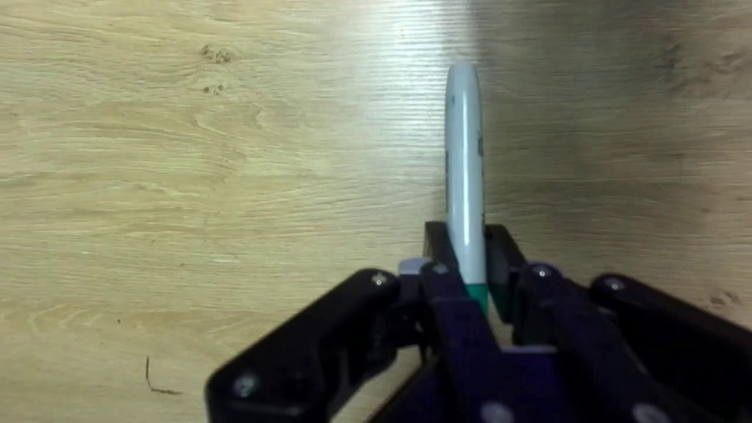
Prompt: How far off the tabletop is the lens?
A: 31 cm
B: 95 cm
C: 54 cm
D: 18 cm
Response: A

